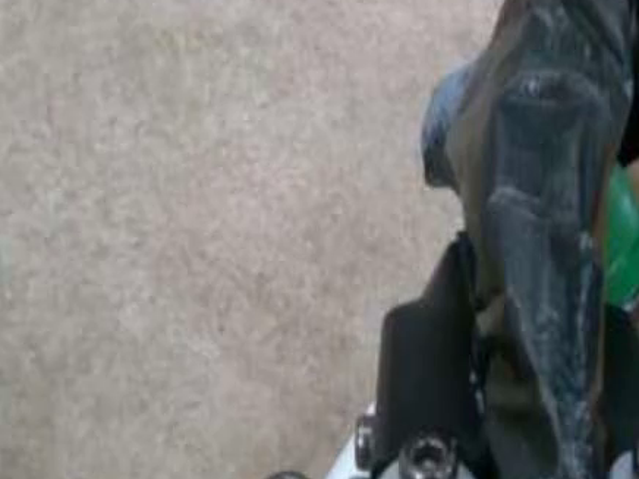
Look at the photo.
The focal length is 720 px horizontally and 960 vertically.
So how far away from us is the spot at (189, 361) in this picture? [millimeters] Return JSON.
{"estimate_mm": 521}
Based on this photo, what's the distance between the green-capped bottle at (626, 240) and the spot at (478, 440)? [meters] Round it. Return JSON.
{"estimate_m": 0.06}
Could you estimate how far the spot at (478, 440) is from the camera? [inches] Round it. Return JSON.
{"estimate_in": 4}
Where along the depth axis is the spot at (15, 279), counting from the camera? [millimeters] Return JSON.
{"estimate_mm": 505}
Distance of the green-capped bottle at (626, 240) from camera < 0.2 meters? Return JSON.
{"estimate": true}
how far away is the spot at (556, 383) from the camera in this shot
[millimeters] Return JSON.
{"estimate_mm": 85}
